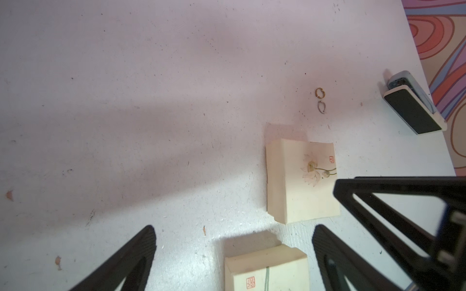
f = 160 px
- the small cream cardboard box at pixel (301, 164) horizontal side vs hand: Right.
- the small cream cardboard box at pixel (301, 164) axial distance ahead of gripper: 10 cm.
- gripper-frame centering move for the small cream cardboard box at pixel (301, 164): Right 8 cm; down 2 cm.
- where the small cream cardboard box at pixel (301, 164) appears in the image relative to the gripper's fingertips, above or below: Above.
